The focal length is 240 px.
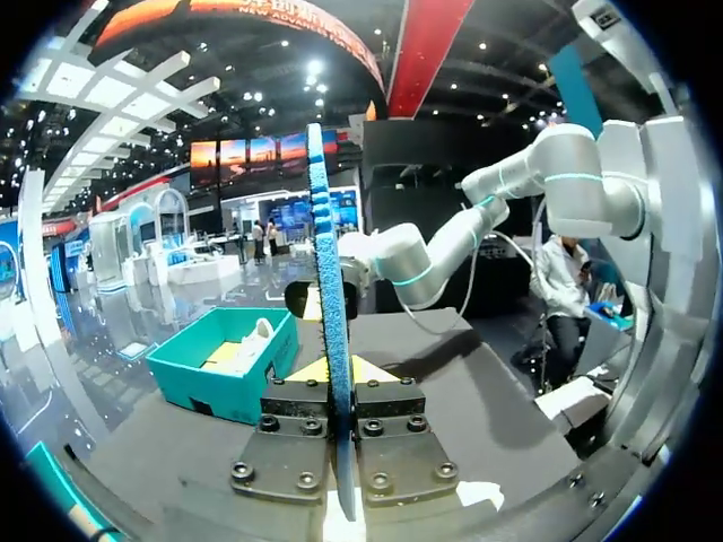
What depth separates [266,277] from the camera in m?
4.940

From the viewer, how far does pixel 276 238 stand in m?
6.063

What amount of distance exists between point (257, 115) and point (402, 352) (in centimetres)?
654.7

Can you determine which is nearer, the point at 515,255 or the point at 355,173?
the point at 515,255

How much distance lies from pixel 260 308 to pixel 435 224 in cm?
224.9

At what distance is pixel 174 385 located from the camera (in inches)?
15.16

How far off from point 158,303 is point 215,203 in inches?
124.48

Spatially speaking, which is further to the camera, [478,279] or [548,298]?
[478,279]

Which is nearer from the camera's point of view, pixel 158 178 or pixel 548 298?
pixel 548 298

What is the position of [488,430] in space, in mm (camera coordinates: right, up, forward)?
(267, -318, 338)

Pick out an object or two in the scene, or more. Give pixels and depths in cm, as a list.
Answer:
- insole [330, 294]: 8.3 cm

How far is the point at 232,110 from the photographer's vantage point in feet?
14.542

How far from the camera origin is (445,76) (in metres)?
3.388

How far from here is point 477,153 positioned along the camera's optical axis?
90.68 inches

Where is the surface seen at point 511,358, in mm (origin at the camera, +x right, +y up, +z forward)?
(1281, -718, 1546)

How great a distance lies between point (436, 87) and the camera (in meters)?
3.801

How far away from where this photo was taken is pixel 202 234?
5.585 m

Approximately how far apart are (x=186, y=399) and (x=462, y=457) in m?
0.588
